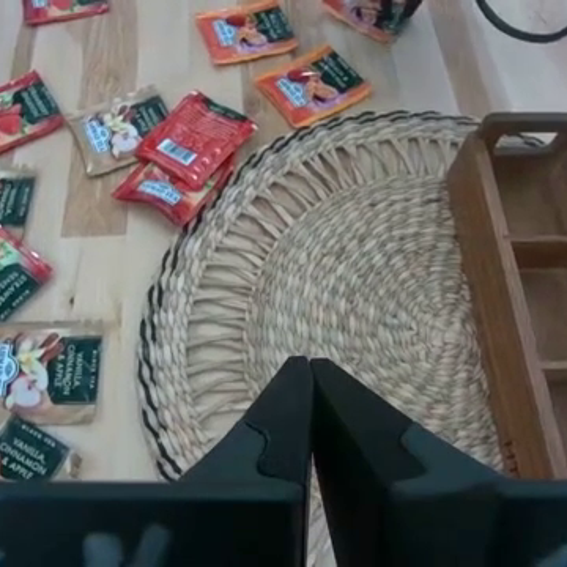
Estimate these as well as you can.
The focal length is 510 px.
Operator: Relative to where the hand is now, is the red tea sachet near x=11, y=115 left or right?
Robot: Left.
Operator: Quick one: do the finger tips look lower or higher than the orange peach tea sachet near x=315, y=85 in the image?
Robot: Lower.
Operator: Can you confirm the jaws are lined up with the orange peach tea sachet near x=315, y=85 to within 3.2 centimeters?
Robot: No.
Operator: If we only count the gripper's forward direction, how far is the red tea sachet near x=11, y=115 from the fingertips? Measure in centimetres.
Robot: ~32.5 centimeters.
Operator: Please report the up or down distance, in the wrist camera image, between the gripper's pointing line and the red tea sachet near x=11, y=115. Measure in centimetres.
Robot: Up: 4.2 centimeters.
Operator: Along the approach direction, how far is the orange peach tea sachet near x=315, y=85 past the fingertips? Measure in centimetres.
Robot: ~35.6 centimeters.
